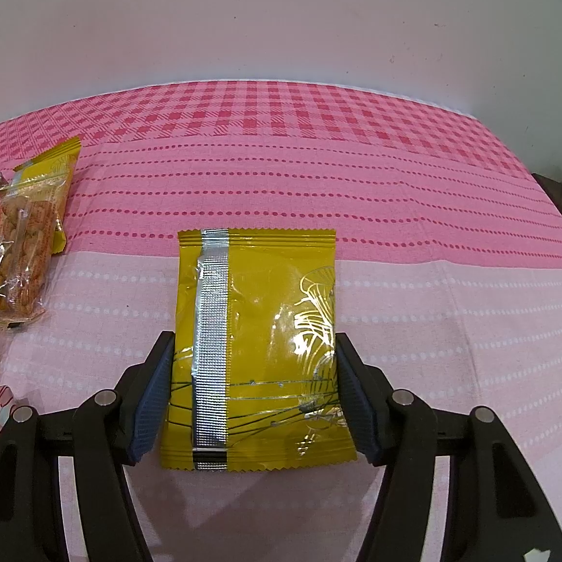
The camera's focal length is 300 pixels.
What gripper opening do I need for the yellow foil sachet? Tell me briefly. The physical width of the yellow foil sachet comes out to 5.7 cm.
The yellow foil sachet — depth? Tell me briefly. The estimated depth of the yellow foil sachet from the camera is 10.3 cm.
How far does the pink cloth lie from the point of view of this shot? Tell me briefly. In this image, the depth of the pink cloth is roughly 20.7 cm.
